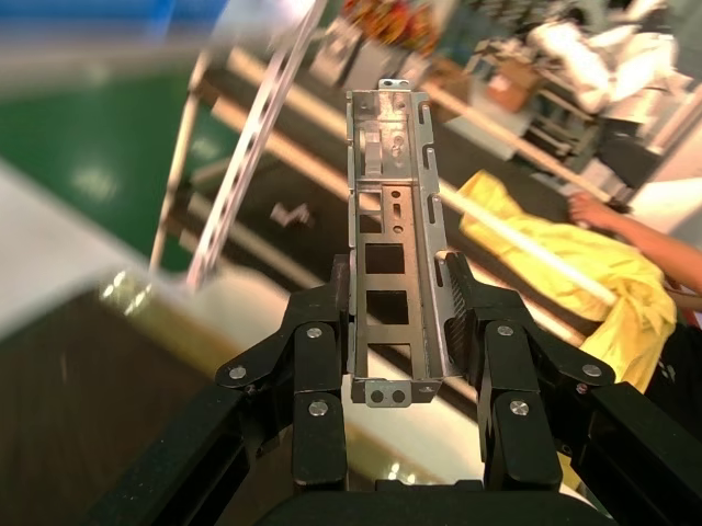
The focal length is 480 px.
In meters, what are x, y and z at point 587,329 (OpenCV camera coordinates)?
(0.476, 0.134, 0.935)

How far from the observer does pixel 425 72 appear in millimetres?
1449

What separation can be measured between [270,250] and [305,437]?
3.868 ft

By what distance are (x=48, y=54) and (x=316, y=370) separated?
21.2 centimetres

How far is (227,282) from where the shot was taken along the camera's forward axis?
0.606 metres

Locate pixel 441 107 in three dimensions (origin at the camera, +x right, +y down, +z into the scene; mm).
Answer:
(291, -496, 1519)

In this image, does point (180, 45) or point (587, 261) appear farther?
point (587, 261)

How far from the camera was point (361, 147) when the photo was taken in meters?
0.201

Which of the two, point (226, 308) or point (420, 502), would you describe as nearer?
point (420, 502)

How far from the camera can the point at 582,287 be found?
0.903m

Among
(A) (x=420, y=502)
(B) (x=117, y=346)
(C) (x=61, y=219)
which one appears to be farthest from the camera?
(C) (x=61, y=219)

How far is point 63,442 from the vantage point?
37.3 centimetres

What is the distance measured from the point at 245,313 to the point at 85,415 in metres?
0.217

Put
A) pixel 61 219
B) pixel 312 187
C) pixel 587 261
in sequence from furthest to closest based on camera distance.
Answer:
pixel 312 187
pixel 587 261
pixel 61 219

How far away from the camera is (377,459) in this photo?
0.483 metres

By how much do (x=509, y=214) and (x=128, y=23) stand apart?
36.07 inches

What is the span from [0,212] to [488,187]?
89.7 cm

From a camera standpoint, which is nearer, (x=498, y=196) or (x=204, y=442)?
(x=204, y=442)

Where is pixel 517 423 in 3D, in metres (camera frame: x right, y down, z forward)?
(0.033, 0.032, 0.091)

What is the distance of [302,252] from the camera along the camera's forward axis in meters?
1.293

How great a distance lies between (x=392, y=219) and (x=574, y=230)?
0.933 metres

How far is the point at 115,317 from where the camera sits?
0.460 meters

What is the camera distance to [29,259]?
606 mm
